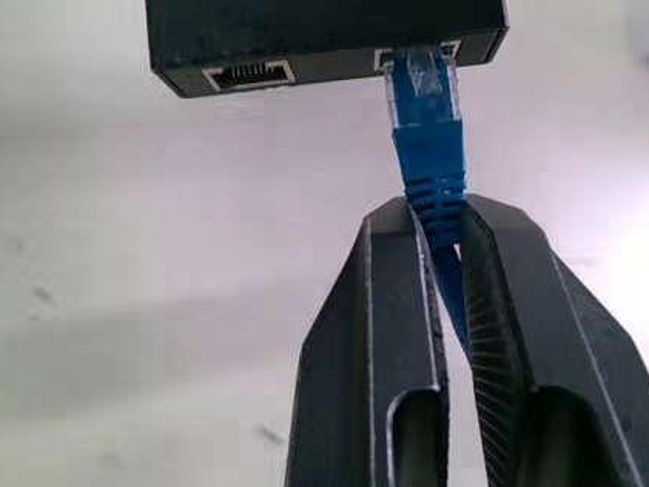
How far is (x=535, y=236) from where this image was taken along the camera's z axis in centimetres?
8.0

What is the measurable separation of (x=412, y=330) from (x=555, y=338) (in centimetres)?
1.5

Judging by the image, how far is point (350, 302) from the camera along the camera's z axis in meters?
0.073

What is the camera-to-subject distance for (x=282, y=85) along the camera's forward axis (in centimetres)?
9.8

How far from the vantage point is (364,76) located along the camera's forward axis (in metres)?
0.096

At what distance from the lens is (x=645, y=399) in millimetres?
62

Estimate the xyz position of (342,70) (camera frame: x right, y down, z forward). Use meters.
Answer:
(0.003, -0.027, 0.093)

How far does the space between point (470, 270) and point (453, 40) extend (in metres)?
0.033

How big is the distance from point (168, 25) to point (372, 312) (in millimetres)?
49

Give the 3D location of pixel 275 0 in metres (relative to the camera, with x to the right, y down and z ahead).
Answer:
(-0.007, -0.034, 0.083)

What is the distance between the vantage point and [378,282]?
74 millimetres

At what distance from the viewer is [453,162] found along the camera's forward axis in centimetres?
9.2

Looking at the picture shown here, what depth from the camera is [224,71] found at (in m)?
0.087

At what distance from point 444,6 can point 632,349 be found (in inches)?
1.99

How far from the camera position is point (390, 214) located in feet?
0.296

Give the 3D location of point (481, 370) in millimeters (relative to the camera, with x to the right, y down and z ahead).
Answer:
(20, 16, 76)
